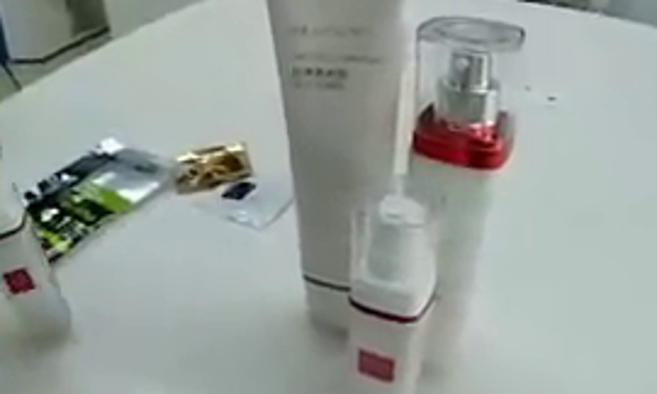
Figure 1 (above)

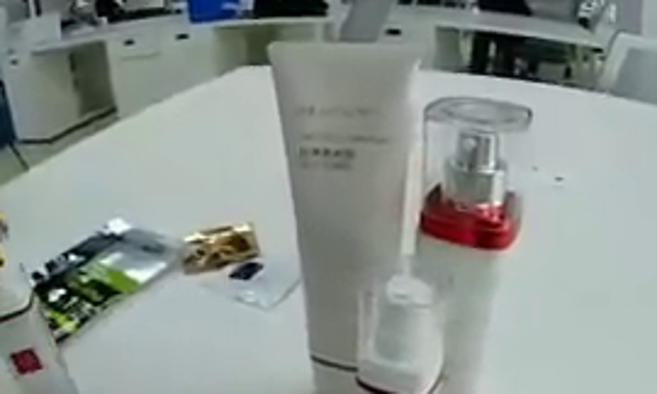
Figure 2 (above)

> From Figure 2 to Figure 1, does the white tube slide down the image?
no
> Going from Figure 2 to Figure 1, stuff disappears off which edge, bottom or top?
top
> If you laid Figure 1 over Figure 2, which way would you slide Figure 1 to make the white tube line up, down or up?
down
